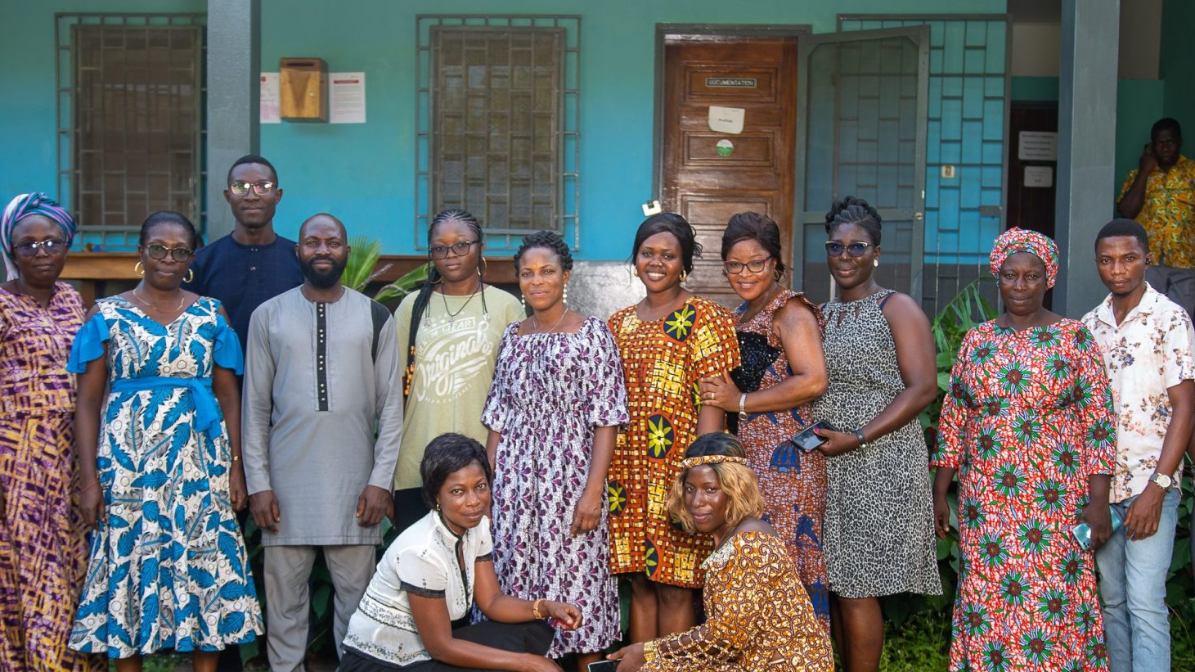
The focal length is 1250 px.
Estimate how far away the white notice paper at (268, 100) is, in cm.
835.2
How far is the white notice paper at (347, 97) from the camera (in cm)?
836.7
